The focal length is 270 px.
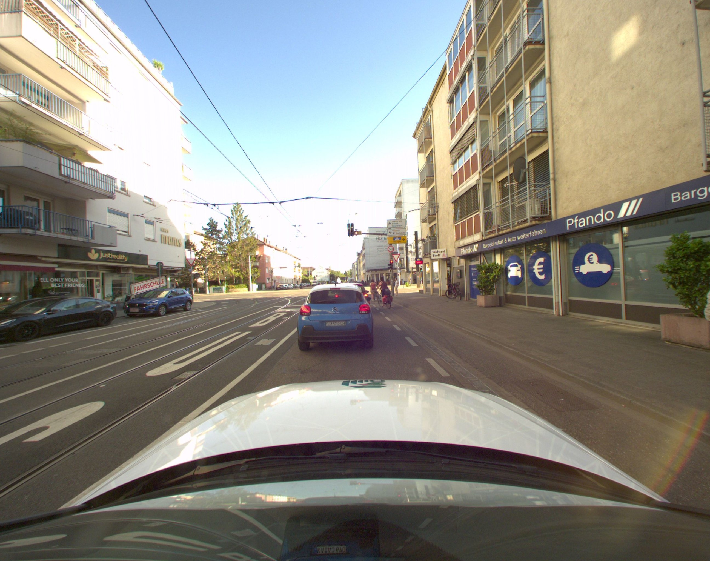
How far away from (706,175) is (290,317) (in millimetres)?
11731

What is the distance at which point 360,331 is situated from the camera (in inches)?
222

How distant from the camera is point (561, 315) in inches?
315

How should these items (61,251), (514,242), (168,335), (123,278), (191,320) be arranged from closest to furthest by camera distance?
(168,335) < (514,242) < (191,320) < (61,251) < (123,278)

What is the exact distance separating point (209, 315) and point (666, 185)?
16.5 meters

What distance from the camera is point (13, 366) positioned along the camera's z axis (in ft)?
18.0

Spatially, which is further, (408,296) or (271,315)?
(408,296)

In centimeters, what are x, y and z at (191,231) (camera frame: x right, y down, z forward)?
(-1706, -475, 2682)

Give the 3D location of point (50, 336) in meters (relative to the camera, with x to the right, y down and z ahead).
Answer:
(-11.50, 2.12, 9.88)

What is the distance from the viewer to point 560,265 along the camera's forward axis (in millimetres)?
8105

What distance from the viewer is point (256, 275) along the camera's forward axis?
68308mm

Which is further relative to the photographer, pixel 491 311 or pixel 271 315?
pixel 271 315

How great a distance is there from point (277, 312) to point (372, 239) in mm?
61920

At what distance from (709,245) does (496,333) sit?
3728mm

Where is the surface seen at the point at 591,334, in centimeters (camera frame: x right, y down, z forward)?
(498, 118, 571)

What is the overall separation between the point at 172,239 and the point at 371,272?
54.6m

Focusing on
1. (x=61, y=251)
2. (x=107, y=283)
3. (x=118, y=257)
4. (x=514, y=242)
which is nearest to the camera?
(x=514, y=242)

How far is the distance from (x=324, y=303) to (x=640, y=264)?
7332 millimetres

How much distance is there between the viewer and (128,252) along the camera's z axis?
1803cm

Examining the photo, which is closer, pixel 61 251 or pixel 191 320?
pixel 191 320

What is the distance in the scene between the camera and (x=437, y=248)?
1896 centimetres

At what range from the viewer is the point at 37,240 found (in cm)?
1276

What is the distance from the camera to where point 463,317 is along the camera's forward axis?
9045mm
